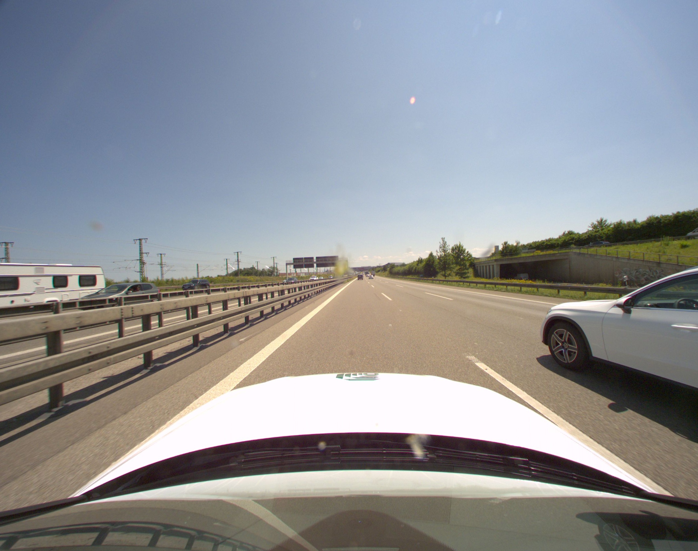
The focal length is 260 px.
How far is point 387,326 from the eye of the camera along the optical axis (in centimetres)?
780

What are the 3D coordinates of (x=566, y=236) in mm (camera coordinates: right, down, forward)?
(58409, -10097, 71825)

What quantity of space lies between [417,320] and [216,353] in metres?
5.97

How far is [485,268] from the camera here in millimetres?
73058

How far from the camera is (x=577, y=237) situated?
67.9 m

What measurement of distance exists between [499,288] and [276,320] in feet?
69.6

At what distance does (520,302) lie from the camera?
13767 millimetres

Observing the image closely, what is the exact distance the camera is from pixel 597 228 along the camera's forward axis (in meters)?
66.7

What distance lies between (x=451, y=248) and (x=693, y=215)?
39.5 meters

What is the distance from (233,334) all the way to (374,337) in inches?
149

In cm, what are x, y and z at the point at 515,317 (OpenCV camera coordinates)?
(563, 148, 910)

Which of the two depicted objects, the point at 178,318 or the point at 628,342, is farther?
the point at 178,318

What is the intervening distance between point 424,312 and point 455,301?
5235 mm

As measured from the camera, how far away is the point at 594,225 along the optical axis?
220 ft

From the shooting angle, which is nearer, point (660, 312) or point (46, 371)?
point (46, 371)

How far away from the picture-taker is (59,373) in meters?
2.78

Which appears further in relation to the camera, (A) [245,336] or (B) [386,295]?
(B) [386,295]

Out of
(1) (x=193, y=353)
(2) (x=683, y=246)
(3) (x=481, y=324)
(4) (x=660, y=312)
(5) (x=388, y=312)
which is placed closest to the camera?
(4) (x=660, y=312)

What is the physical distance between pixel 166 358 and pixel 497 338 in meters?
7.16

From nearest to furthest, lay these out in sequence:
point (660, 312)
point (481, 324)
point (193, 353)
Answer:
point (660, 312)
point (193, 353)
point (481, 324)

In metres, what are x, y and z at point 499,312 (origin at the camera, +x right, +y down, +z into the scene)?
(5.75, 1.49, 10.34)

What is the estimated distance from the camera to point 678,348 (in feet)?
8.80

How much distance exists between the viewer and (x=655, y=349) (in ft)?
9.50
